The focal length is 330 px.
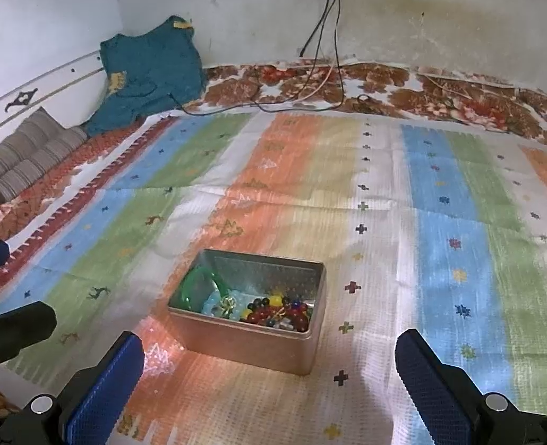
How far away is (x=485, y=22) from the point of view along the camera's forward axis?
0.776m

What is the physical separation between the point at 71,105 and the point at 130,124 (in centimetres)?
33.7

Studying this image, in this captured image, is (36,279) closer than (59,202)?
Yes

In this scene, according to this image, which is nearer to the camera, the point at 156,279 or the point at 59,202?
the point at 156,279

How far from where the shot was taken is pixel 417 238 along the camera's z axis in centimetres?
42.8

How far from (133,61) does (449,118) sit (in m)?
1.111

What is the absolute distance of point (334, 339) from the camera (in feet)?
1.035

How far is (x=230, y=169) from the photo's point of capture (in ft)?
2.072

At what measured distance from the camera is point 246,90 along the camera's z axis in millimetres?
1011

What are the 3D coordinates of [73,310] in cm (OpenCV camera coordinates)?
(-26.9, 11.2, 36.8)

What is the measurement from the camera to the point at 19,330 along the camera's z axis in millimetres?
97

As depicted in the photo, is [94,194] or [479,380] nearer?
[479,380]

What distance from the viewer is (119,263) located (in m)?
0.435

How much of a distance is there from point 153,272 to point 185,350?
12.9 cm

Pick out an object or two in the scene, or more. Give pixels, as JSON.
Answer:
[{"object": "green bangle", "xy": [195, 285]}]

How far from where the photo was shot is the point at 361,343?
0.301 metres

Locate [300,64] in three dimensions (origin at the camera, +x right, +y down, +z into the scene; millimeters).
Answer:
(96, -576, 1093)

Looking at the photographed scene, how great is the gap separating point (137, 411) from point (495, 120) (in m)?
1.053
